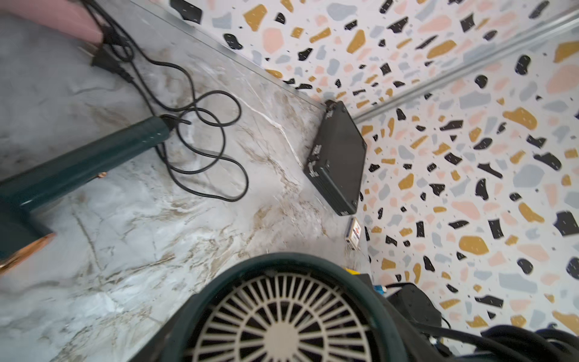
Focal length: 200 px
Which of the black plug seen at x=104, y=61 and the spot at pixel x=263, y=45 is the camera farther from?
the spot at pixel x=263, y=45
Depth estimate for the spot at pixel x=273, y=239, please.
44.2 centimeters
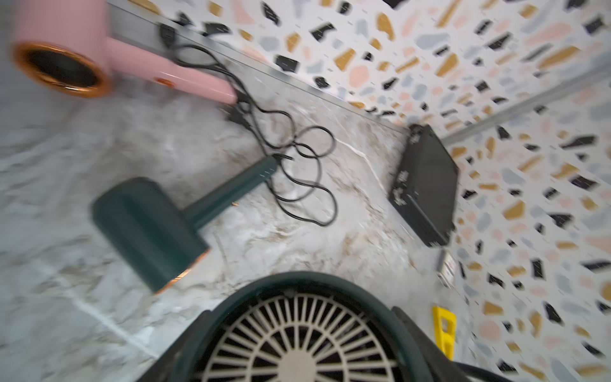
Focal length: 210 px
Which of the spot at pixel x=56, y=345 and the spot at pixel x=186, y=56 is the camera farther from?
the spot at pixel x=186, y=56
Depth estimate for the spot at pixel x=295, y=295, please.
7.9 centimeters
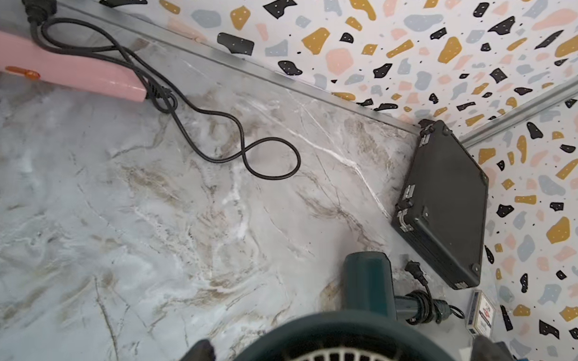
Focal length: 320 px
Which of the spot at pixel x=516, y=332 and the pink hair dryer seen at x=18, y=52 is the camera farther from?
the spot at pixel x=516, y=332
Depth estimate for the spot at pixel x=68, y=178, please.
36.0 centimeters
